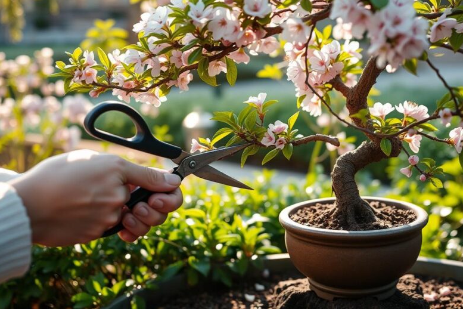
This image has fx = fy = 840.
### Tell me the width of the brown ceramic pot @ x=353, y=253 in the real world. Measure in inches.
5.5 in

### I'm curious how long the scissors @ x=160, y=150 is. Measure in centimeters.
18.9 cm

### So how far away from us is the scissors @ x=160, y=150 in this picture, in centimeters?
87.3 cm

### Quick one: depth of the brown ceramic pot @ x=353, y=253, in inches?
35.0 in

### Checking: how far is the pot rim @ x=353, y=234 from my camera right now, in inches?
34.5 in

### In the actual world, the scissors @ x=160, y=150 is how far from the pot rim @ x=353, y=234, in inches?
8.7 in

